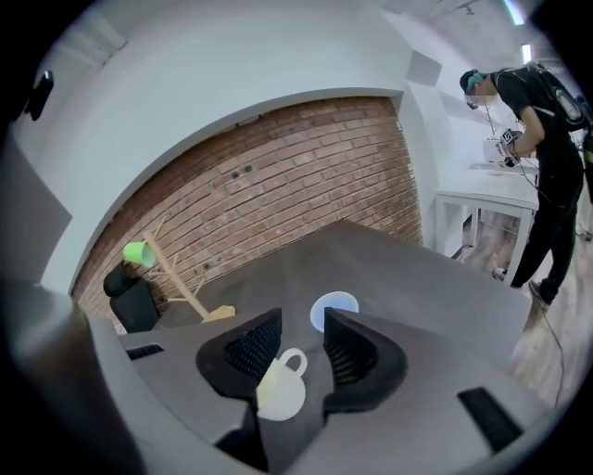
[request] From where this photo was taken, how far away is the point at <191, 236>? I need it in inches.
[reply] Roughly 26.2 inches.
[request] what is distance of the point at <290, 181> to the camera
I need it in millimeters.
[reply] Roughly 699 millimeters.
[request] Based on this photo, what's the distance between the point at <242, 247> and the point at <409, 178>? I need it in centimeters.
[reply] It's about 121.9 centimeters.
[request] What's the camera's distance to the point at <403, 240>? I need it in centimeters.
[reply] Approximately 39.9 centimeters.
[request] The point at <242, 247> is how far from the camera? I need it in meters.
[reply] Its depth is about 0.739 meters.
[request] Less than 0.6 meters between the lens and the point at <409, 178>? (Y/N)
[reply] N
